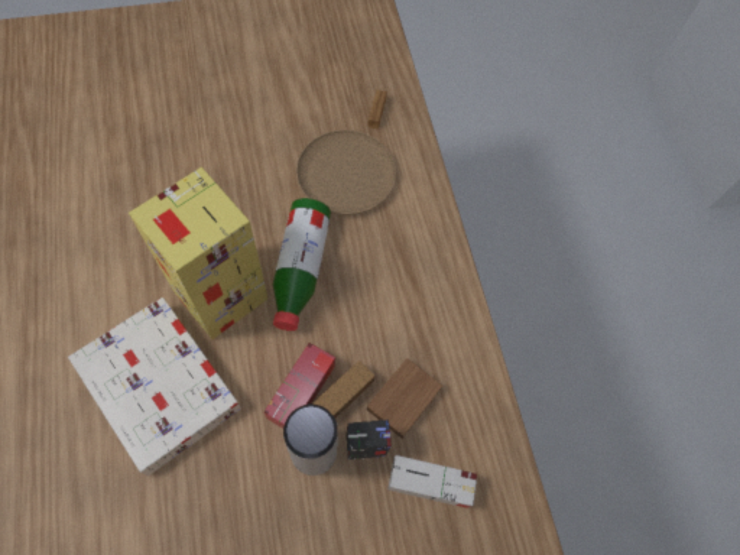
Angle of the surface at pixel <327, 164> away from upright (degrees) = 90
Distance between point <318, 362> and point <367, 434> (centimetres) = 11
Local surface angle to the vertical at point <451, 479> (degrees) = 90
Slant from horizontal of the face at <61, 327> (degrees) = 0
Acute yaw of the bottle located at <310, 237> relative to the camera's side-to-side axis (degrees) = 81
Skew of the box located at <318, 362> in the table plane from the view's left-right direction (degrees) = 60
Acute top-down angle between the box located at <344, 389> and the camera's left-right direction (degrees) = 45
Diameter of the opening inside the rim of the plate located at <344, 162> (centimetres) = 13
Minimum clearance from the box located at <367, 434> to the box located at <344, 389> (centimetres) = 2
